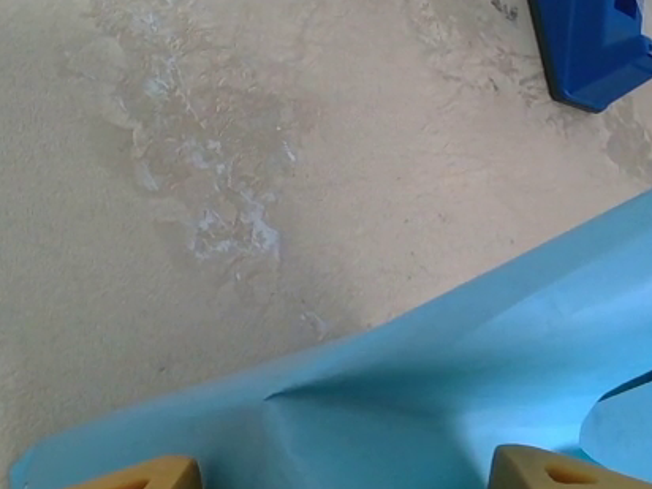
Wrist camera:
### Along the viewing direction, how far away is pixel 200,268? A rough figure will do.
24 centimetres

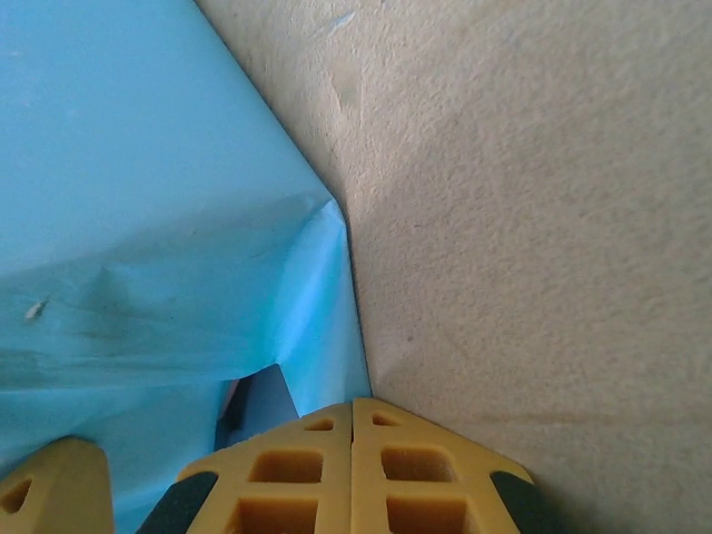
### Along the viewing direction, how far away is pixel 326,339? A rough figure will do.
9 centimetres

